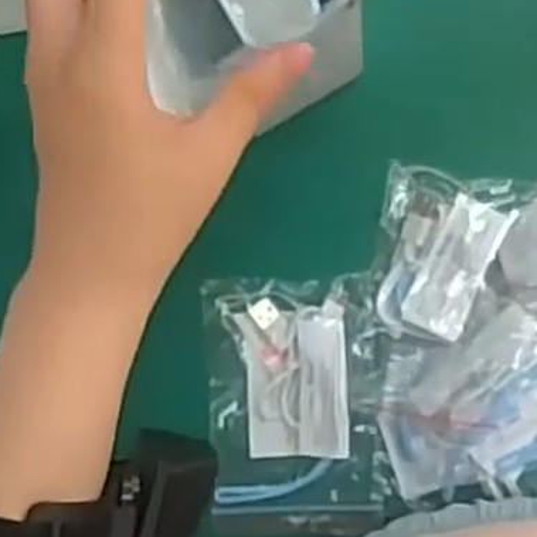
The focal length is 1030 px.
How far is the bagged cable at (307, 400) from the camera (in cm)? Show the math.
Edges: (295, 281), (295, 528)
Real size: about 12.4 cm
Apparent size = 528 - 281 = 247 px
Depth = focal length * real size / apparent size = 1030 * 12.4 / 247 = 51.7 cm
